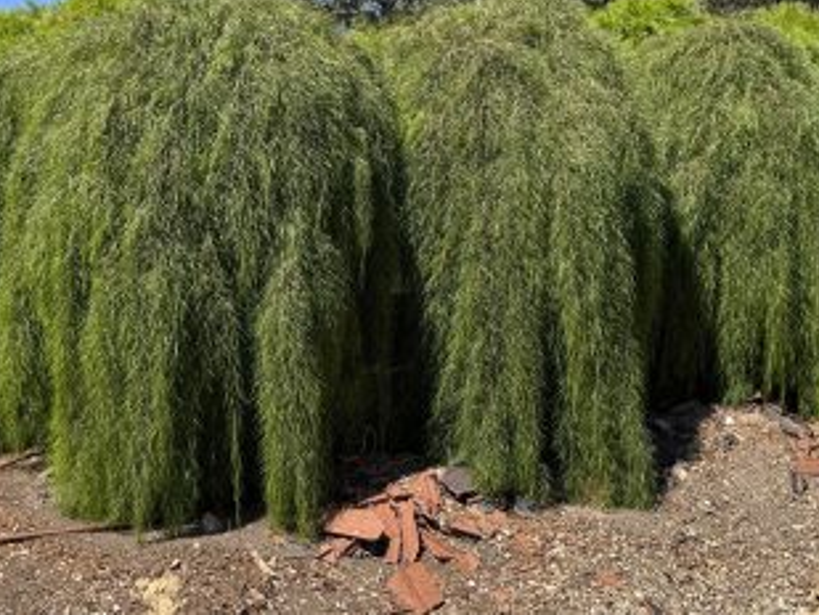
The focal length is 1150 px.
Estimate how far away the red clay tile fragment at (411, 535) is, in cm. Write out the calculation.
Edges: (408, 500), (411, 562)
Actual span ~ 29.4 cm
Apparent span = sqrt((411 - 408)**2 + (562 - 500)**2) = 62 px
Distance from the camera = focal length * actual span / apparent span = 1150 * 29.4 / 62 = 545.3 cm
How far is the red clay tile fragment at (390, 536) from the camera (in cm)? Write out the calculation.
Edges: (388, 502), (395, 563)
Actual span ~ 28.8 cm
Apparent span = sqrt((395 - 388)**2 + (563 - 502)**2) = 61 px
Distance from the camera = focal length * actual span / apparent span = 1150 * 28.8 / 61 = 543.0 cm
